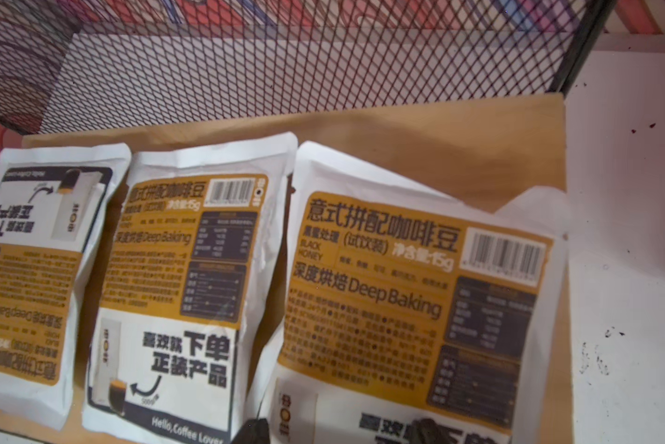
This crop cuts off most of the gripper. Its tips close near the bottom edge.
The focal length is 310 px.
Q1. Say the depth of the bag at 7,366.
A1. 0.144 m

Q2. Does aligning the hand with the bag at 7,366 involve moving right? Return a boolean.
A2. False

